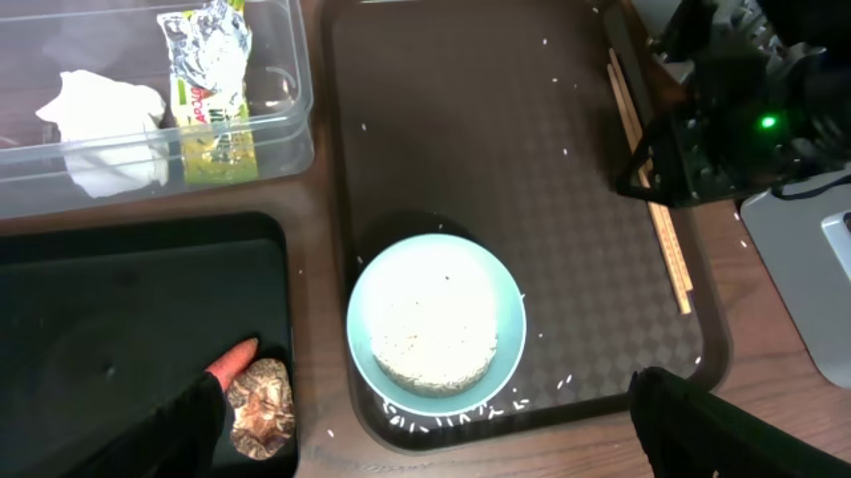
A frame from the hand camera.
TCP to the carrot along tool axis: 15.5 cm
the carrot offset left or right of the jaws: 13.1 cm left
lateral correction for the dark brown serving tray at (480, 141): Right
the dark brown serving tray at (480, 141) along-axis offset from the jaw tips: 30.7 cm
